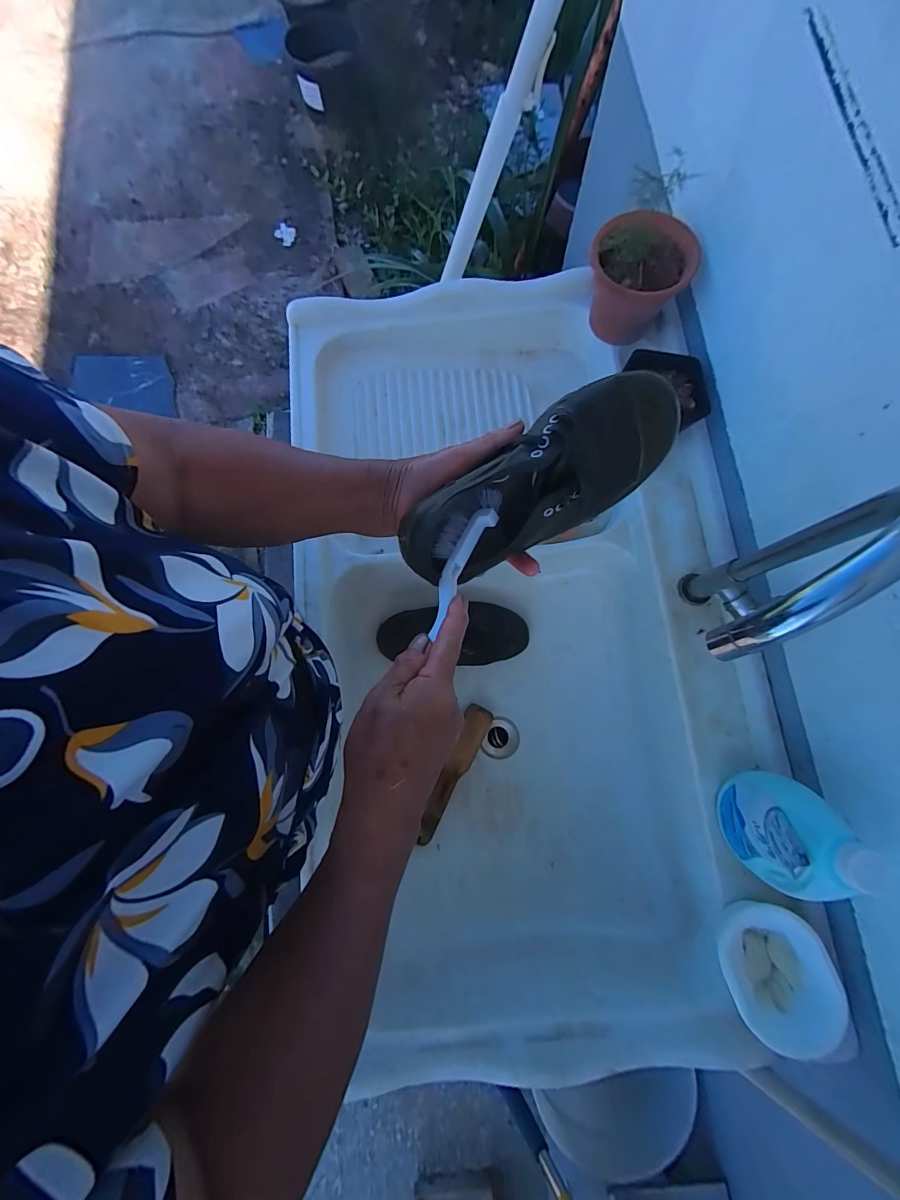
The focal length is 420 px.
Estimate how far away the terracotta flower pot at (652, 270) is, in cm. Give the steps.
Endpoints: (630, 211), (630, 344)
Real span ≈ 18.1 cm
Span in pixels = 344 - 211 = 133 px
Depth = focal length · real span / span in pixels = 420 · 18.1 / 133 = 57.2 cm
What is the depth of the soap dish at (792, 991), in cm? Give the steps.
Endpoints: (744, 901), (817, 1062)
Real span ≈ 18.4 cm
Span in pixels = √((817 - 744)² + (1062 - 901)²) = 177 px
Depth = focal length · real span / span in pixels = 420 · 18.4 / 177 = 43.7 cm
